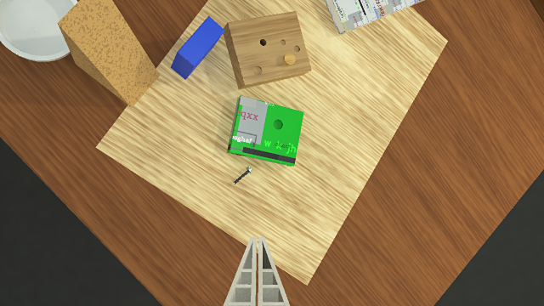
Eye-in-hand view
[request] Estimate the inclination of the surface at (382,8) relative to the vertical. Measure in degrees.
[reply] 90 deg
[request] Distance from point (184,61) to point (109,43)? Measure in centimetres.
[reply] 7.7 cm
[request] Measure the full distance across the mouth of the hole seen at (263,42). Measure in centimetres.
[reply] 0.8 cm
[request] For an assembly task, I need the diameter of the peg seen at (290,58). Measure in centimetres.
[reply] 1.4 cm
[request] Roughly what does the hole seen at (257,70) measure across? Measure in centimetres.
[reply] 1.1 cm
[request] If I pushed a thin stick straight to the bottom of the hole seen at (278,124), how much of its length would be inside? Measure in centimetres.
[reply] 0.5 cm
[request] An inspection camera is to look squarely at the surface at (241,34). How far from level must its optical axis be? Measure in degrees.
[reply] 90 deg
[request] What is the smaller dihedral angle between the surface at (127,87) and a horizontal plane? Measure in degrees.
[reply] 61 deg
